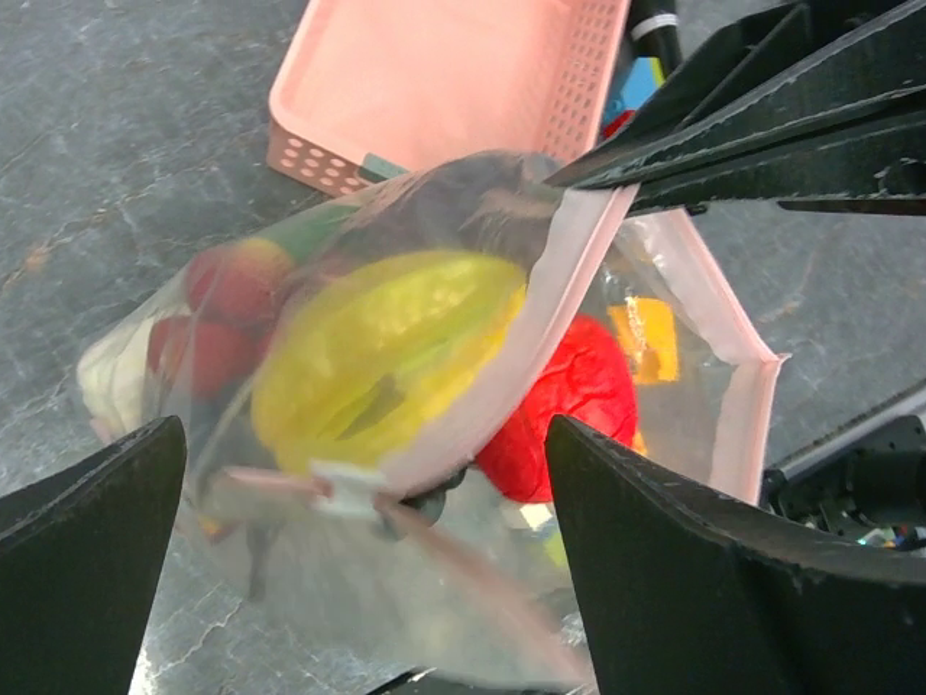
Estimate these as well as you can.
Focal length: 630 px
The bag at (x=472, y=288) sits 5.2 cm from the gripper's fingertips.
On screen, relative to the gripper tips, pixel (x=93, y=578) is lower.
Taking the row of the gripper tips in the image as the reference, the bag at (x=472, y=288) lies above it.
